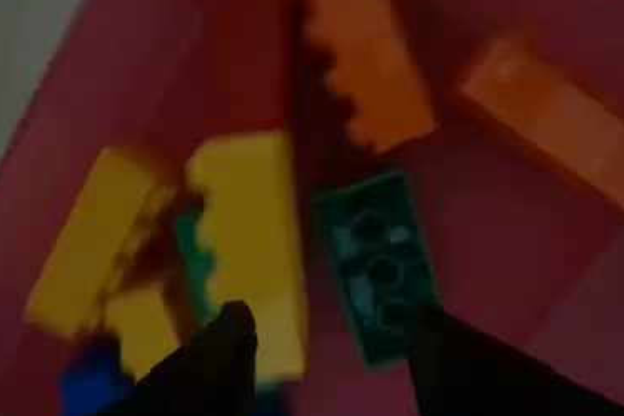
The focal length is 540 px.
Q: left/right distance from the fingertips to the yellow brick at pixel (241, 174)
(Unit: cm)
A: The left-right offset of the yellow brick at pixel (241, 174) with respect to the end effector is 2.2 cm to the left.
Q: Would the yellow brick at pixel (241, 174) remain out ahead of the end effector after it moves 5.5 cm forward?
A: no
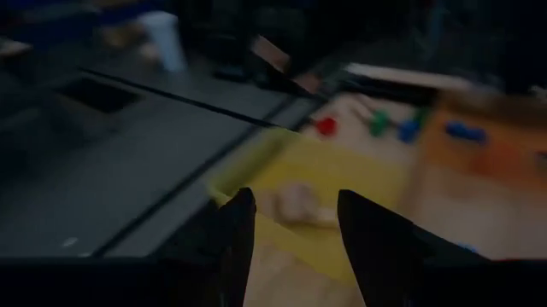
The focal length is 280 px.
Q: Would the yellow tray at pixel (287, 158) remain out ahead of the end effector after it moves 96 cm forward?
A: no
